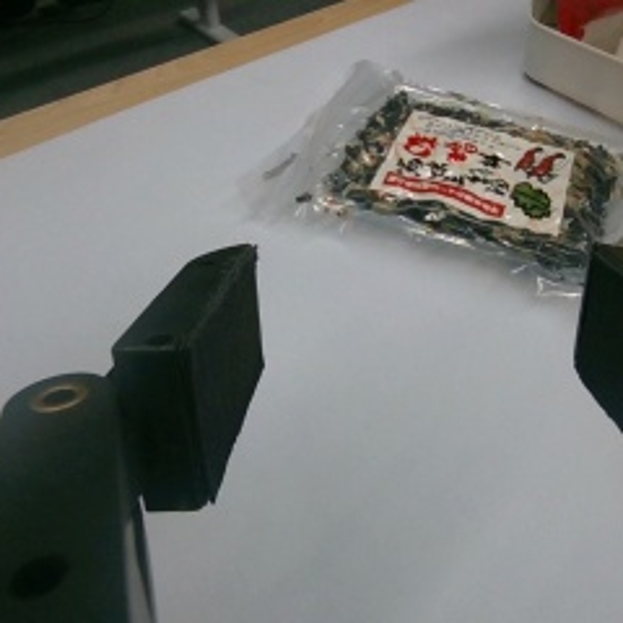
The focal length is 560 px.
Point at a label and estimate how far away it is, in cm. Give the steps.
Location: (458, 162)
Endpoints: (394, 149), (564, 194)
Apparent span = sqrt((564 - 394)**2 + (194 - 149)**2) = 176 px
True span ~ 11.6 cm
Depth = focal length * true span / apparent span = 560 * 11.6 / 176 = 36.9 cm
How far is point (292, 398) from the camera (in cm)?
27.0
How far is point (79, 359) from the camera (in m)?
0.275
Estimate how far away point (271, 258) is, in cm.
32.8
